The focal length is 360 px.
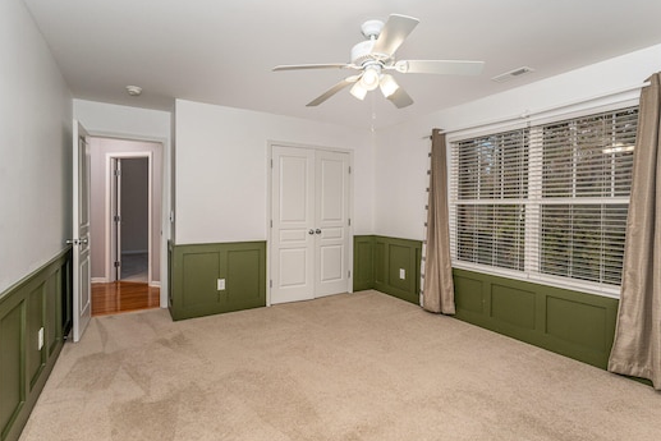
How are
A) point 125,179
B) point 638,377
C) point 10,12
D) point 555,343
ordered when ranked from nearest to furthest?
1. point 10,12
2. point 638,377
3. point 555,343
4. point 125,179

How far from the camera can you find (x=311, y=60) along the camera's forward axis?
290 centimetres

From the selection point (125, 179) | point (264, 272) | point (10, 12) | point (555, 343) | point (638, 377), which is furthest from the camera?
point (125, 179)

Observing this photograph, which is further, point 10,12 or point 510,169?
point 510,169

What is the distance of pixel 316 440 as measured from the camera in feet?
6.65

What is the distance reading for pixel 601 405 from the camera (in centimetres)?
242

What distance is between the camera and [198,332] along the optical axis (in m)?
3.69

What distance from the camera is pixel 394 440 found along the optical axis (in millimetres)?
2035

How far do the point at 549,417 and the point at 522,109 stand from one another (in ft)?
8.68

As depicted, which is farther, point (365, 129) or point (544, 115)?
point (365, 129)

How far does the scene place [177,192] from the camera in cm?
409

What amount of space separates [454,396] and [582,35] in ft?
8.58

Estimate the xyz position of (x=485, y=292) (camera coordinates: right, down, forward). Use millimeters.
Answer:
(1643, 758, 3913)

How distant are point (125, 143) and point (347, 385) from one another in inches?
200

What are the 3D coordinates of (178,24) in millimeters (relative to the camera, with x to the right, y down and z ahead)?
(-996, -1280, 2345)

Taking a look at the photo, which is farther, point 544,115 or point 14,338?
point 544,115

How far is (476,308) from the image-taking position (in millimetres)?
4004

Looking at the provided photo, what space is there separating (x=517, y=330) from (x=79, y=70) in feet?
15.4

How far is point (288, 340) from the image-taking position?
3.51m

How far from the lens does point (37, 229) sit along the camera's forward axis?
245cm

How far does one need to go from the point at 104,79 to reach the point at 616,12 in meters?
4.03

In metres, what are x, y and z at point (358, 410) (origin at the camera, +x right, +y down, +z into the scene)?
(0.17, 1.20, 2.32)

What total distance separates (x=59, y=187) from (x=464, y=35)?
3502mm
